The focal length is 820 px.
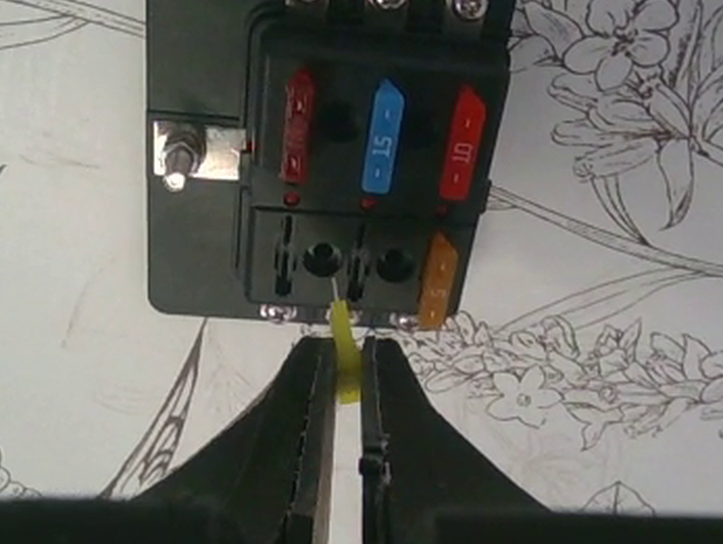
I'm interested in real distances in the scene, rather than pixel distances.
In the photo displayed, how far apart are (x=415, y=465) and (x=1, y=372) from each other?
15.1cm

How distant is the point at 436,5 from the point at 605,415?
125 mm

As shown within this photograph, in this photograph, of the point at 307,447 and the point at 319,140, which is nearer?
the point at 307,447

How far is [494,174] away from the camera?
183mm

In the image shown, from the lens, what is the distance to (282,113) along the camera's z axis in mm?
150

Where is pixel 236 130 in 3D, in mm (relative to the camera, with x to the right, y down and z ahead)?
(-26, -29, 167)

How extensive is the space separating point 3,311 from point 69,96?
59 mm

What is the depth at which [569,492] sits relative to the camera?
0.241 m

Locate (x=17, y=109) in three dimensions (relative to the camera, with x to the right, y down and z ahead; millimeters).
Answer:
(-71, -34, 168)

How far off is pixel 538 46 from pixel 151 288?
0.101 metres

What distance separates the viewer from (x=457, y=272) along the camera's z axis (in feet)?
0.564

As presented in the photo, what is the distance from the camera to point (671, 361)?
216 millimetres

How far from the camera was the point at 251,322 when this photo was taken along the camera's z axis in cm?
20.1

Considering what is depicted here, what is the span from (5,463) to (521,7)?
17.6cm

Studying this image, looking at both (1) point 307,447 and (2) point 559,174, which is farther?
(2) point 559,174

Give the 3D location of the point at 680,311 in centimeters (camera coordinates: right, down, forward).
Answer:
(8.1, 1.0, 20.7)

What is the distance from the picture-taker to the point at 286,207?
0.161 meters

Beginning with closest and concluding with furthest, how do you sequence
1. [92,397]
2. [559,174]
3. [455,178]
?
[455,178]
[559,174]
[92,397]

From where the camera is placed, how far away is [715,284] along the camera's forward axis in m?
0.203

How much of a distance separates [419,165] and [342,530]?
0.238ft

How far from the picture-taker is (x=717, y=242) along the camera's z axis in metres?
0.197

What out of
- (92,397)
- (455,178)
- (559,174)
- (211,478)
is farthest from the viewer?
(92,397)

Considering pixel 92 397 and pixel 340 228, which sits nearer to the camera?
pixel 340 228
